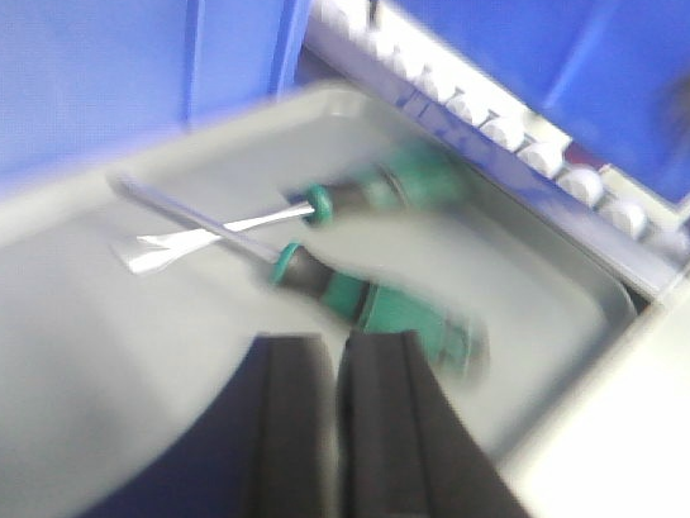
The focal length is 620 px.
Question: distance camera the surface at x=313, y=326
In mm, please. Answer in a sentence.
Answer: The z-distance from the camera to the surface at x=313, y=326 is 318mm.

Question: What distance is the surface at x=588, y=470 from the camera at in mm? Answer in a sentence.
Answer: The photo places the surface at x=588, y=470 at a depth of 304mm.

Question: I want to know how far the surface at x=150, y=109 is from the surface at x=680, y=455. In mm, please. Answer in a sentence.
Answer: The distance separating the surface at x=150, y=109 and the surface at x=680, y=455 is roughly 333mm.

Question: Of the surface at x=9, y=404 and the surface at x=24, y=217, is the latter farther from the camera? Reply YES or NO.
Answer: YES.

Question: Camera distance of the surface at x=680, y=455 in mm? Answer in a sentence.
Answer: The camera sees the surface at x=680, y=455 at a depth of 319mm.

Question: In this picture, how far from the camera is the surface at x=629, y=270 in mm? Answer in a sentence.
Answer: The range from the camera to the surface at x=629, y=270 is 365mm.

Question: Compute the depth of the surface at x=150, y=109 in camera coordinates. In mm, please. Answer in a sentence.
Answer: The range from the camera to the surface at x=150, y=109 is 353mm.

